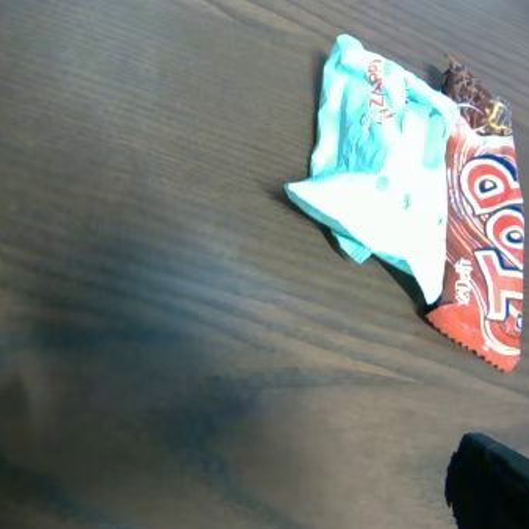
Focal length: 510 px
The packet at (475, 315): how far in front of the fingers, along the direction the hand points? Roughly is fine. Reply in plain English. Roughly 13 centimetres.
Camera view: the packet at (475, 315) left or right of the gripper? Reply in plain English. Should be right.
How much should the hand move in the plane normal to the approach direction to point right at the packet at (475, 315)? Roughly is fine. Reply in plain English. Shift 12 centimetres to the right and 4 centimetres down.
